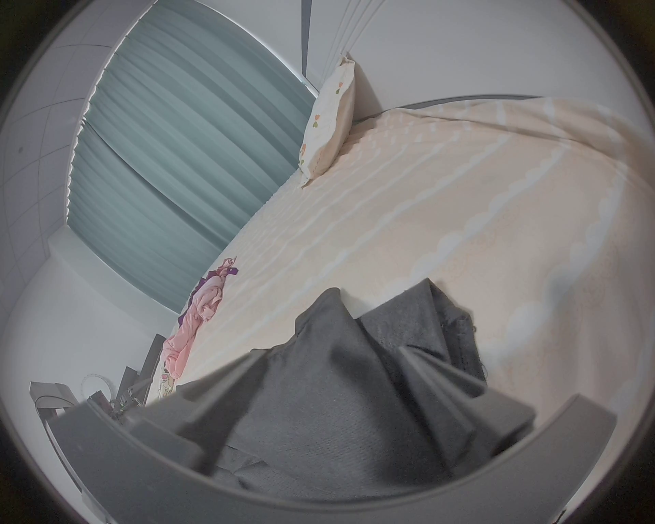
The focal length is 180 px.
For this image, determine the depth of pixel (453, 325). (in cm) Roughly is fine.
It's roughly 9 centimeters from the lens.
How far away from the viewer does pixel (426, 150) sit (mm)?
It's 222 millimeters away.
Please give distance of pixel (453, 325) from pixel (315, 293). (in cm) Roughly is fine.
Roughly 14 centimeters.
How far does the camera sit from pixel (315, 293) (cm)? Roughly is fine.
It's roughly 20 centimeters from the lens.
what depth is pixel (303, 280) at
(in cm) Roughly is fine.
Estimated at 23 centimeters.
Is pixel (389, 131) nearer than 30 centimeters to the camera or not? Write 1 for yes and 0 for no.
0
